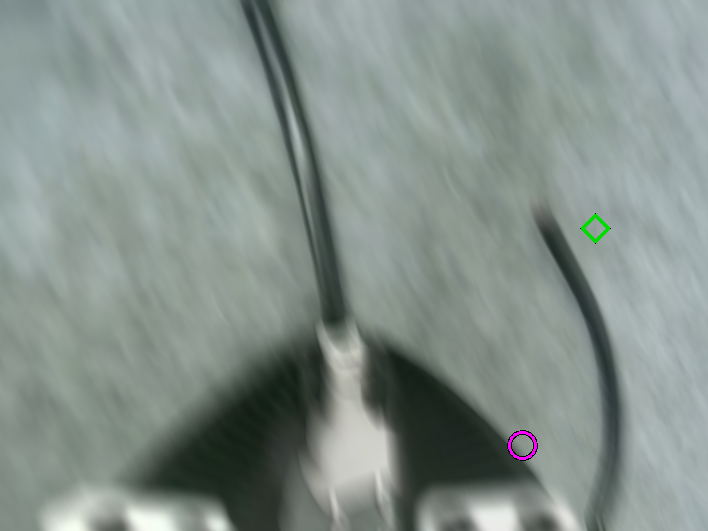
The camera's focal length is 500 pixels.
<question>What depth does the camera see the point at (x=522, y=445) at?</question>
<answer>Roughly 15.7 centimeters.</answer>
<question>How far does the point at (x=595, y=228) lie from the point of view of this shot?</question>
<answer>Estimated at 14.3 centimeters.</answer>
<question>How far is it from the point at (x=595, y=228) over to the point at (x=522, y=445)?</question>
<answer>Estimated: 7.0 centimeters.</answer>
